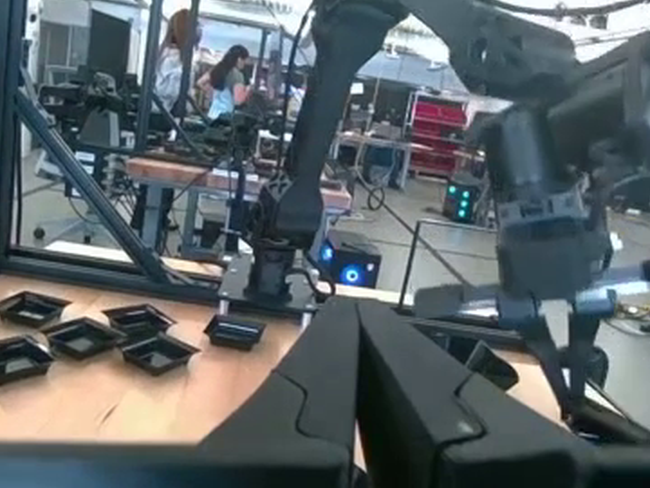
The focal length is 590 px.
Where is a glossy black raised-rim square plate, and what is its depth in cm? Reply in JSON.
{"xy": [29, 309], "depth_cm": 60.6}
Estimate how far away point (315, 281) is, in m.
0.722
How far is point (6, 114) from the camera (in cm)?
68.9
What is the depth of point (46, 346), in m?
0.540
